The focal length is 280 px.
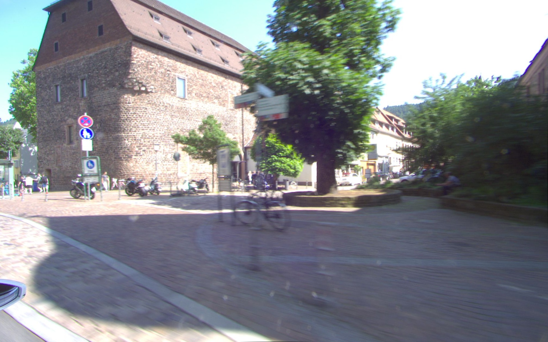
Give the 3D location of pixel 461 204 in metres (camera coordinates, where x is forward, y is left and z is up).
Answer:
(8.81, -5.90, -0.85)

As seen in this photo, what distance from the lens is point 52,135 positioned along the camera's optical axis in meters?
33.1

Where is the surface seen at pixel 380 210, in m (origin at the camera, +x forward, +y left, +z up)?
(9.92, -3.74, -1.17)

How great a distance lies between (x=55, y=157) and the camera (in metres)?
32.8

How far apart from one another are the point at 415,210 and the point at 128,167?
2655cm

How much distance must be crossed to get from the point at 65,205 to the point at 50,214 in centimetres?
259

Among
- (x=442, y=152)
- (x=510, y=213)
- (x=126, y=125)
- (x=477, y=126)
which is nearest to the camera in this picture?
(x=510, y=213)

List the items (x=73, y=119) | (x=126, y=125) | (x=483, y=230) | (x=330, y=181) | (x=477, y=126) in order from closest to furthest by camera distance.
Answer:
(x=483, y=230) < (x=477, y=126) < (x=330, y=181) < (x=126, y=125) < (x=73, y=119)

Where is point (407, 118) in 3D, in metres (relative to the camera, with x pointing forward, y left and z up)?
(17.97, -8.53, 3.59)

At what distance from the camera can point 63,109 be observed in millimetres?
32047

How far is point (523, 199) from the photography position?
299 inches

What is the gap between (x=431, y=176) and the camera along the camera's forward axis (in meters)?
16.6

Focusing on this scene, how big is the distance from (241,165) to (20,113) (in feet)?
143

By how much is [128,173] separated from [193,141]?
1019 centimetres

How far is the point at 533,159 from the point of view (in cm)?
878

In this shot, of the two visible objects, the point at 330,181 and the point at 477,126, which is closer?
the point at 477,126

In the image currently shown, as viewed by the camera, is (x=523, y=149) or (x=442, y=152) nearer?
(x=523, y=149)

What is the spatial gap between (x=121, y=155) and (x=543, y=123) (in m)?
30.3

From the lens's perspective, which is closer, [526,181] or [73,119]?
[526,181]

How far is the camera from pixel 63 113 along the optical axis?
105 ft

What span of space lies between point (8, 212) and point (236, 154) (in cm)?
1371

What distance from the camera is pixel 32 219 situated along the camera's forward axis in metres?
9.16

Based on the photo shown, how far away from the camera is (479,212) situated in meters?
8.14
